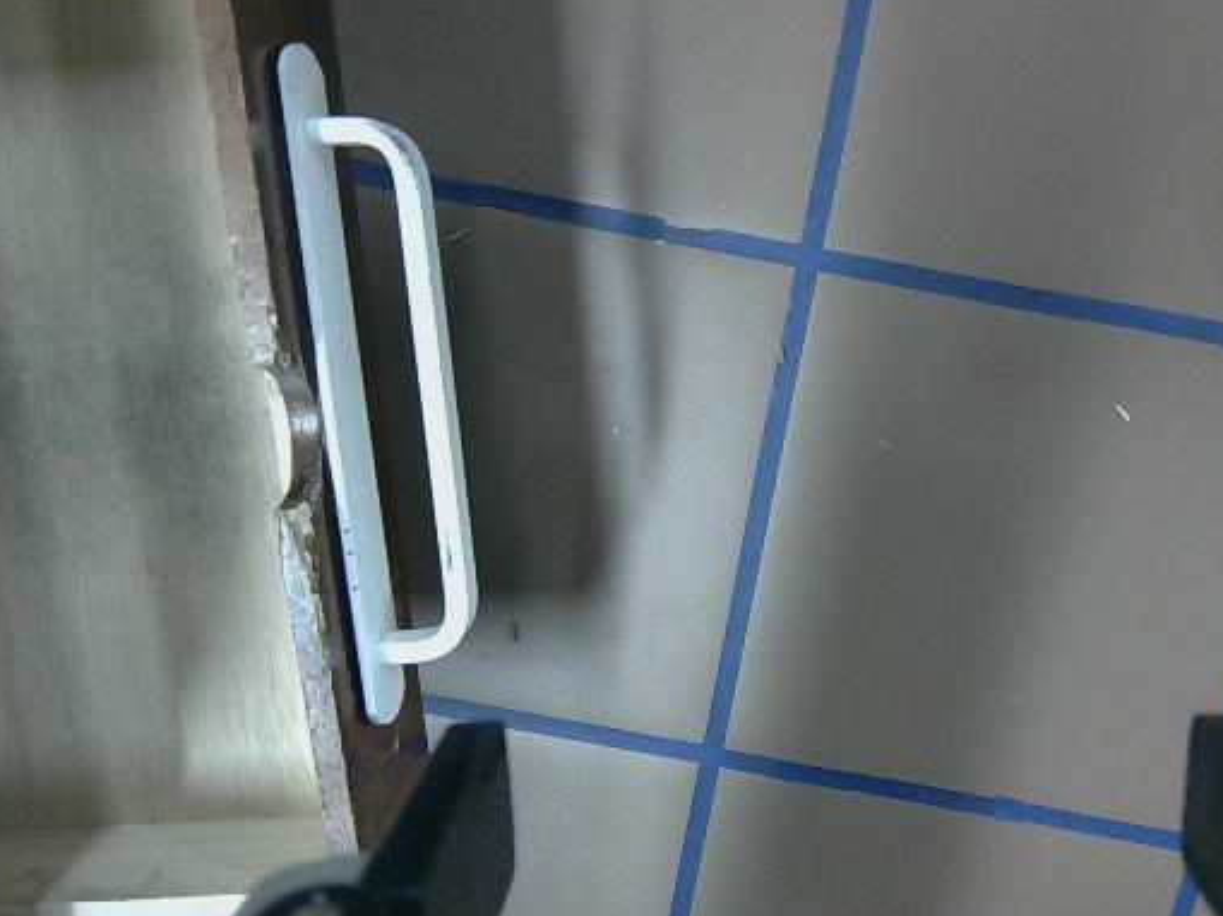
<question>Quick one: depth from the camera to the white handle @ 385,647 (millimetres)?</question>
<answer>348 millimetres.</answer>
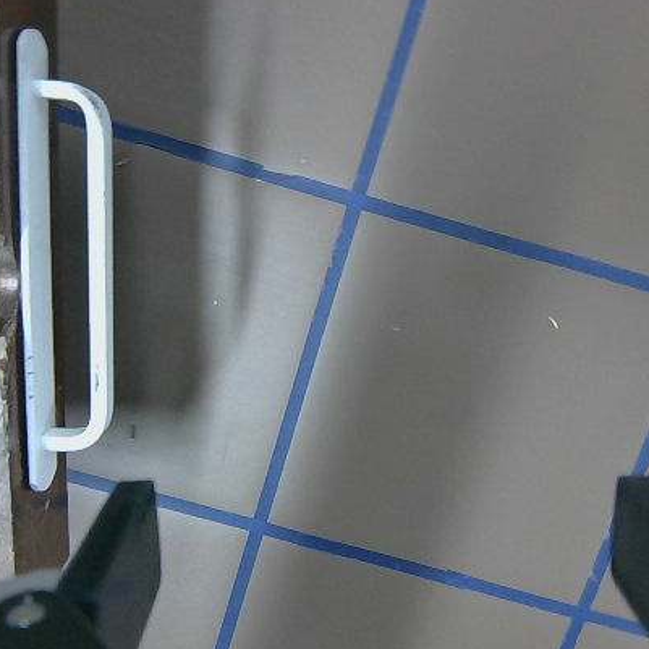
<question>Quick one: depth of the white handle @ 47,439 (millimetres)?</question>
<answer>344 millimetres.</answer>
